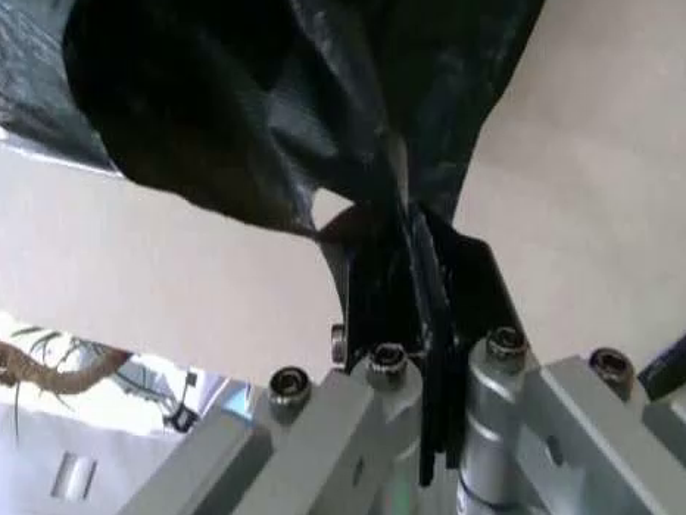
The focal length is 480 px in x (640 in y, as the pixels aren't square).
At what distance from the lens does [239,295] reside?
1.815 feet

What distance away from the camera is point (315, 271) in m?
0.51

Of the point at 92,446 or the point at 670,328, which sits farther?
the point at 92,446

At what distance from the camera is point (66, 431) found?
117.0cm

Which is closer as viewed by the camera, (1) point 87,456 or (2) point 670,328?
(2) point 670,328

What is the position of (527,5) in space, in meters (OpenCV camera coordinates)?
(0.105, -0.108, 0.263)

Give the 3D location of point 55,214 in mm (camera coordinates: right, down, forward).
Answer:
(-288, -33, 483)

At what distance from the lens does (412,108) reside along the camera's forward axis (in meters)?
0.27

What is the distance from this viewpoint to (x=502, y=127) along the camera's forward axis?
384 millimetres

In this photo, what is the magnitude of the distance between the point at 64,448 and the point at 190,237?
881mm

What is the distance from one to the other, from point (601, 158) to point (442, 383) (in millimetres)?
365

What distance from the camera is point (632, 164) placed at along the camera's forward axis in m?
0.40

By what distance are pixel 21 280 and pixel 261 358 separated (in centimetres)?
28.4

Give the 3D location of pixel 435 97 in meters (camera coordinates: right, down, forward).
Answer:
(0.053, -0.069, 0.270)

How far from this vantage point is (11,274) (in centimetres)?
54.7

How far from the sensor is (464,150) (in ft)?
0.93

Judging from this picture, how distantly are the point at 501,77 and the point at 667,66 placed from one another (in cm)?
15.9

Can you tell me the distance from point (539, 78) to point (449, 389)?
309 millimetres

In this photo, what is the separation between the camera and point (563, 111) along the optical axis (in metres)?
0.37

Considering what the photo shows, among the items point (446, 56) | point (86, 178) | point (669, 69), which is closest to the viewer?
point (446, 56)

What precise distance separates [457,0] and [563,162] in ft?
0.66

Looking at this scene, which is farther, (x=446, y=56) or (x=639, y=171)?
(x=639, y=171)

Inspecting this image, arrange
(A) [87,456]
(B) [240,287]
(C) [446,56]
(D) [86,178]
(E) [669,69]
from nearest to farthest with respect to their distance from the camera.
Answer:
(C) [446,56] → (E) [669,69] → (D) [86,178] → (B) [240,287] → (A) [87,456]
